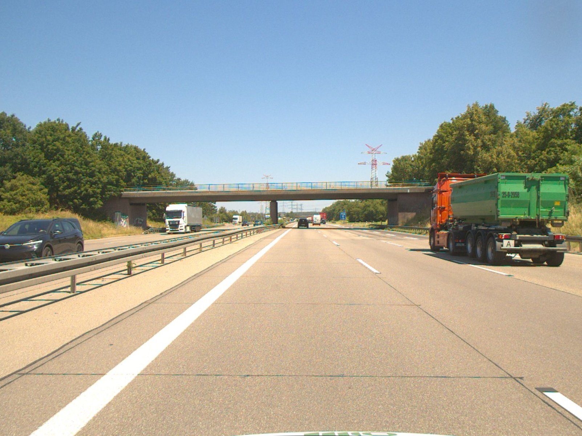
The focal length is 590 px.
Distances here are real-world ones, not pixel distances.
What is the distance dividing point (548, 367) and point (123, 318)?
6073 millimetres

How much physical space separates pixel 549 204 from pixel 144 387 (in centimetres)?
1709

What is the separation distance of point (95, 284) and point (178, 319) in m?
5.75

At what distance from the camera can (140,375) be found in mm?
5819

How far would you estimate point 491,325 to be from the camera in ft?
27.8

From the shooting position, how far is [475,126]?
74.9 metres

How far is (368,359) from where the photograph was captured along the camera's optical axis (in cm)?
635

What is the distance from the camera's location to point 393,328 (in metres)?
8.27

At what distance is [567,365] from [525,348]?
2.63ft

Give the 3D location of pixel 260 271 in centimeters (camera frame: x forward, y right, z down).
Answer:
(1731, -90, 149)

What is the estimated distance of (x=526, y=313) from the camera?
31.6ft

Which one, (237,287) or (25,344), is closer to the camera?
(25,344)

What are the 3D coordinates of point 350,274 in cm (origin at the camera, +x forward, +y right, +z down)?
(1623, 165, 151)

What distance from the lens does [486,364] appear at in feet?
20.4

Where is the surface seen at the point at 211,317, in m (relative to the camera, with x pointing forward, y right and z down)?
(9.17, -1.22, 1.47)

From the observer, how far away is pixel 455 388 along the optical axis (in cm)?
540

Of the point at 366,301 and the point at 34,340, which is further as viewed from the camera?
the point at 366,301

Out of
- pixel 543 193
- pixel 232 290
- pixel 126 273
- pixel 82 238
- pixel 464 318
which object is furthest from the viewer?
pixel 82 238

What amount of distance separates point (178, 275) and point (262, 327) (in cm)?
796

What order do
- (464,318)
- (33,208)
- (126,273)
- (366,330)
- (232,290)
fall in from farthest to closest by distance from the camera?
(33,208)
(126,273)
(232,290)
(464,318)
(366,330)

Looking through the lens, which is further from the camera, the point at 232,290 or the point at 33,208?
the point at 33,208

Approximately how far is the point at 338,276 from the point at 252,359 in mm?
9518

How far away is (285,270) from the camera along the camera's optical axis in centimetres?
1744
